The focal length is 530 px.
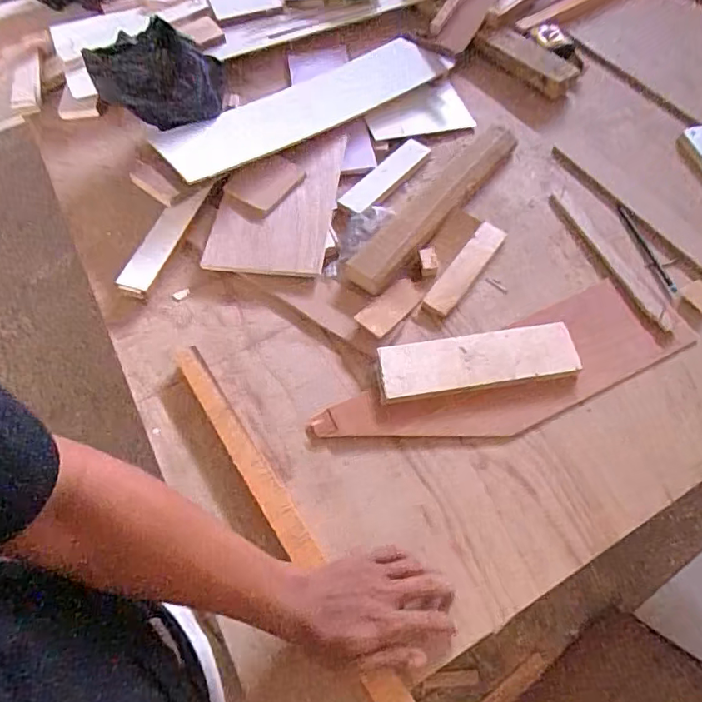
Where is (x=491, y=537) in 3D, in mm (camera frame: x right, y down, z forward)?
(154, 203, 583)

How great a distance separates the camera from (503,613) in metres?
0.55

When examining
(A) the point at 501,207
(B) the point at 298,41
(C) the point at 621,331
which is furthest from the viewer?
(B) the point at 298,41

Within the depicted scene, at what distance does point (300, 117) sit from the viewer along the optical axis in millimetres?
929

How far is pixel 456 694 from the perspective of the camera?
1152 mm

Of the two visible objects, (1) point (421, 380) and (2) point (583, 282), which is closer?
(1) point (421, 380)

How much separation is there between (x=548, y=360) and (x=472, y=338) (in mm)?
96

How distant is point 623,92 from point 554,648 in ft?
3.74

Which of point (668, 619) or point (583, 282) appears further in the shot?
point (668, 619)

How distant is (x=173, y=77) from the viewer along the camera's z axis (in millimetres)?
788

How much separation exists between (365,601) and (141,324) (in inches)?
18.60

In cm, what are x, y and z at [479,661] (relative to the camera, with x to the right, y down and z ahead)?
(28.0, 67.5, 117.8)

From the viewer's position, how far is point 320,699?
543 mm

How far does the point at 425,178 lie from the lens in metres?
0.82

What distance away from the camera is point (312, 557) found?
0.57 m

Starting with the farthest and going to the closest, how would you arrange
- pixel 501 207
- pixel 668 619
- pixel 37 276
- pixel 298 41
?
pixel 37 276, pixel 668 619, pixel 298 41, pixel 501 207

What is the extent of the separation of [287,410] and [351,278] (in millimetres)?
199

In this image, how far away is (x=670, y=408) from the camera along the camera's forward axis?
2.105ft

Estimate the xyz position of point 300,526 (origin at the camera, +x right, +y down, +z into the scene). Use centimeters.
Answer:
(-5.5, 19.0, 58.5)

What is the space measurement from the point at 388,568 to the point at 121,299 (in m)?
0.51

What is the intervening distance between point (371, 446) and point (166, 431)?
9.88 inches

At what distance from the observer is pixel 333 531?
0.60 metres

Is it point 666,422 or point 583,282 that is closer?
point 666,422
